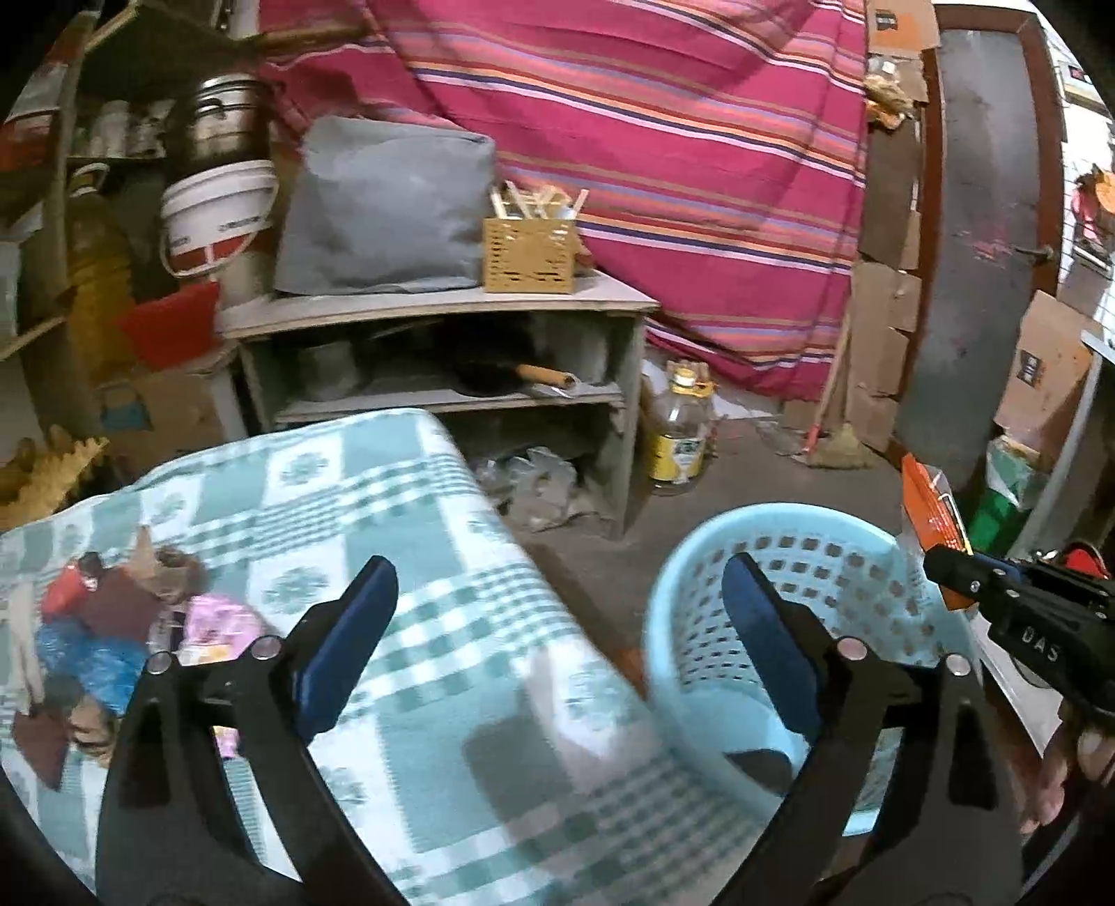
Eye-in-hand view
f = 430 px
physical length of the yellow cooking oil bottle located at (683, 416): 13.9 inches
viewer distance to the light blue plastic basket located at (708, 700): 14.5 inches
